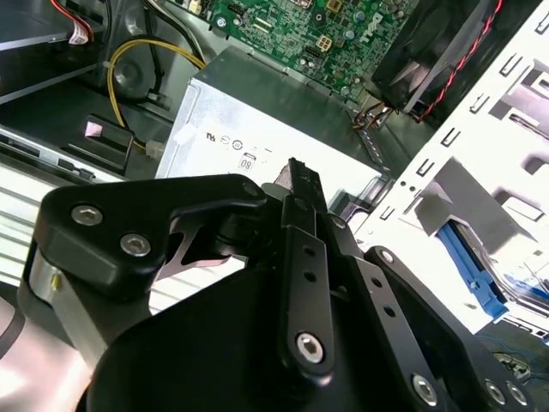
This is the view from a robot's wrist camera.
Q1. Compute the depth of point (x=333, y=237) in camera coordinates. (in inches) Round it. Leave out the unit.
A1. 4

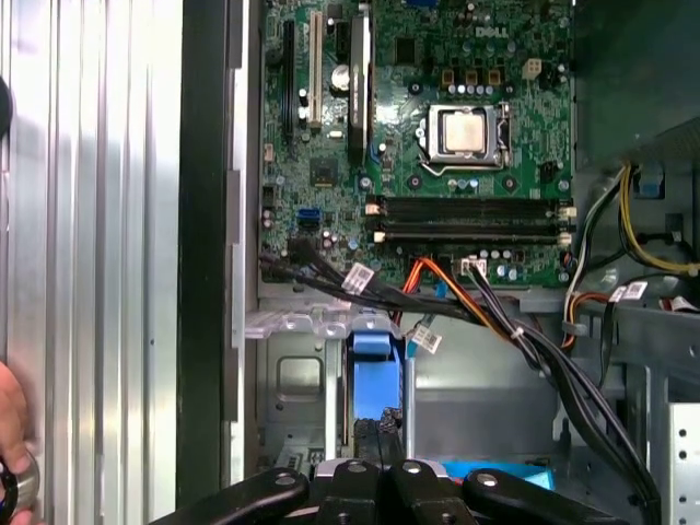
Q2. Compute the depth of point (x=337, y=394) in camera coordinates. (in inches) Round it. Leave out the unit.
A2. 8

